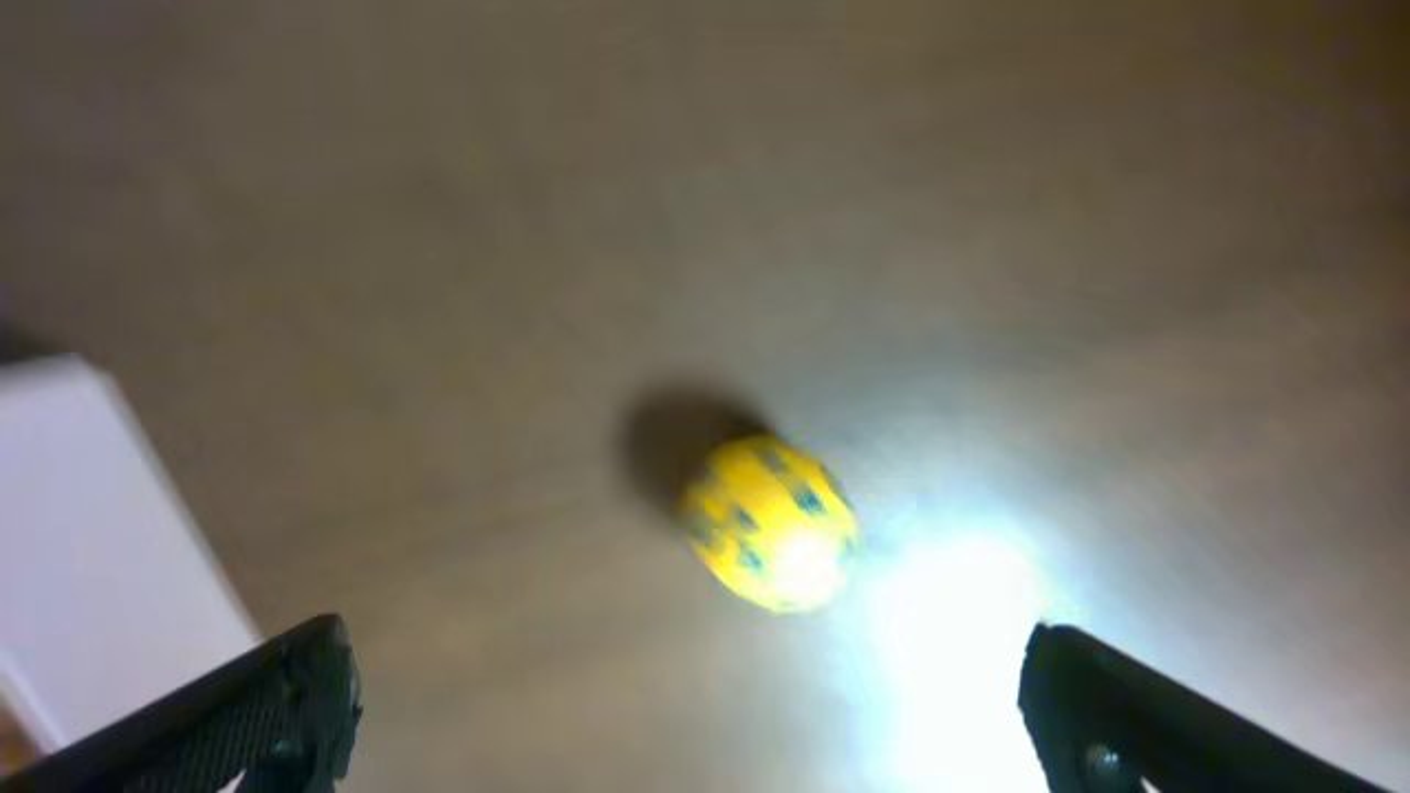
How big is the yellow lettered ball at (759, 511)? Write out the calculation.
Real size ≈ 7.4 cm
Endpoints: (707, 459), (838, 590)
Size in pixels = √((838 - 707)² + (590 - 459)²) = 185 px
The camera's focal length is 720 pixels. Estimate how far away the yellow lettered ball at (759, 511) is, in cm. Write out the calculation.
Distance = focal length · real size / size in pixels = 720 · 7.4 / 185 = 28.8 cm
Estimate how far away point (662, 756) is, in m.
0.345
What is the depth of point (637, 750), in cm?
34.2
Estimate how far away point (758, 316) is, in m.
0.316
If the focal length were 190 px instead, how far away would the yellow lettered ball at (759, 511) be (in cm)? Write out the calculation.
Distance = focal length · real size / size in pixels = 190 · 7.4 / 185 = 7.6 cm
